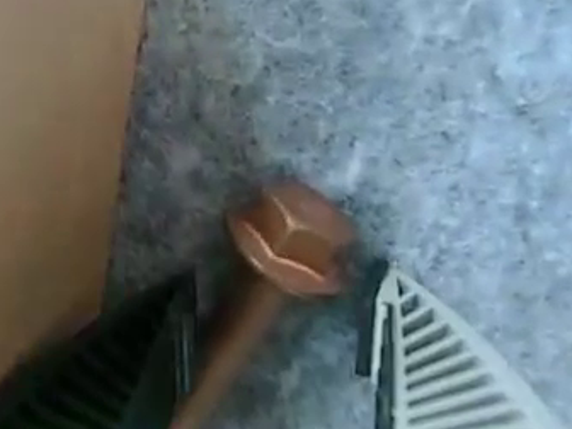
Question: Determine whether the copper bolt at (286, 240) is located at a distance greater than 20 centimetres from the camera.
Answer: no

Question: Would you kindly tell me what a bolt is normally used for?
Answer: Fastening parts together

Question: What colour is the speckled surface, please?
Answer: Bluish grey

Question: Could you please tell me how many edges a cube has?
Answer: Twelve

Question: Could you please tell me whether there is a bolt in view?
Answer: Yes, there is.

